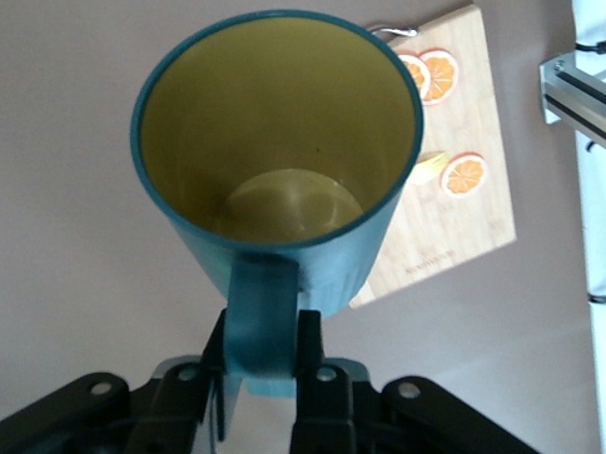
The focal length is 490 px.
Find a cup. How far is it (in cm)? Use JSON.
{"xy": [277, 155], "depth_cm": 19.5}
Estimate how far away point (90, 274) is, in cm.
55.9
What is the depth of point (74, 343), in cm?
61.2
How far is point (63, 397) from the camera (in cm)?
10.7
